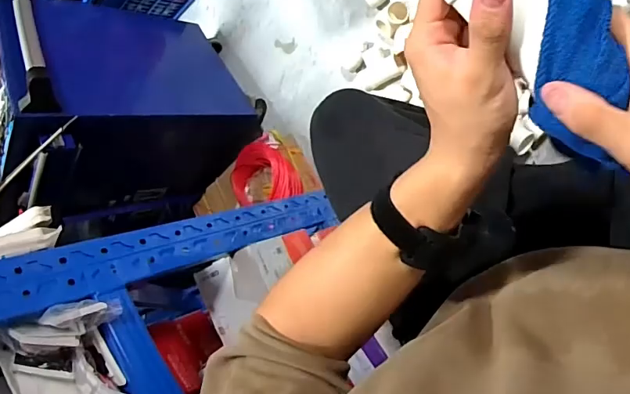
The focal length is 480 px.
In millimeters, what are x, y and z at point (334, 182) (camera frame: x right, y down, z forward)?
(28, -21, 674)

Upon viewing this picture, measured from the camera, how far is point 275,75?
145.1cm

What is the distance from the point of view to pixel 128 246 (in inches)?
27.73

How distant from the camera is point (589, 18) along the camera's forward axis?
0.23m

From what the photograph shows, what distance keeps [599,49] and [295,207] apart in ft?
2.86

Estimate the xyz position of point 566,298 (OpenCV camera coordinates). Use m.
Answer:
(0.195, 0.088, 0.344)

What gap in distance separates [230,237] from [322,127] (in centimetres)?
30.7

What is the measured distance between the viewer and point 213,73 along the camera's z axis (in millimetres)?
1468

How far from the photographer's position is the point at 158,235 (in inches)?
29.95

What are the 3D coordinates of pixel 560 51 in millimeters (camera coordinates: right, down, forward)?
(130, -79, 227)

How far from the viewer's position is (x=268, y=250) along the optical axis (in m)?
0.85

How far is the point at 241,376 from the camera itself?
0.35m

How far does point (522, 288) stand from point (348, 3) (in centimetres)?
105.4

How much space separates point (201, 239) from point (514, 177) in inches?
21.34

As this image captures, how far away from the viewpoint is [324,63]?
4.343 ft

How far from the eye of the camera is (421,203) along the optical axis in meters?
0.32
